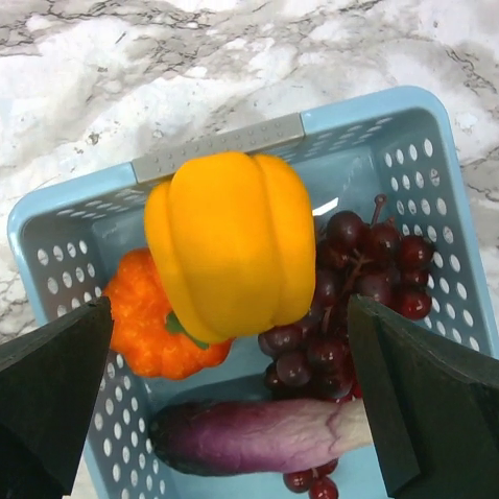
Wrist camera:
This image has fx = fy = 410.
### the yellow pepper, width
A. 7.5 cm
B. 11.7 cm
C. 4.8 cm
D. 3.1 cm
A. 7.5 cm

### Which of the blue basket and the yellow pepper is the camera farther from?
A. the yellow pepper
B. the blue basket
B. the blue basket

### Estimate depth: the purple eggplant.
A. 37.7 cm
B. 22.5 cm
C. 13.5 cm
B. 22.5 cm

